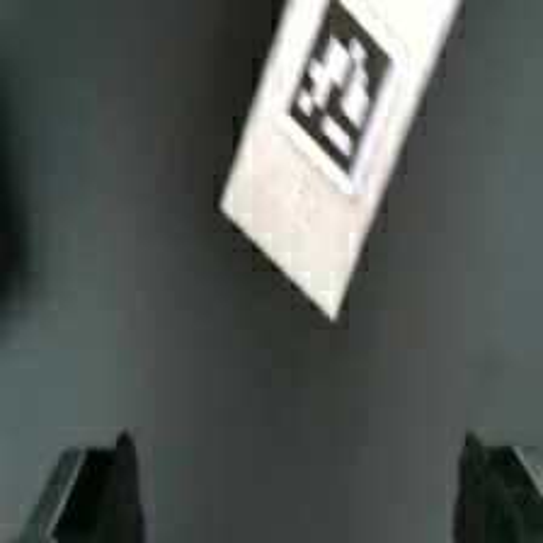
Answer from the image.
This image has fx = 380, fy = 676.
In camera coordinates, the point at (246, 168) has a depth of 0.102 meters.
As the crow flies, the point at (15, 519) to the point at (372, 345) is 0.141 meters.
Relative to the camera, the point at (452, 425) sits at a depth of 0.143 meters.
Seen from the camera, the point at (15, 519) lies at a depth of 0.147 meters.
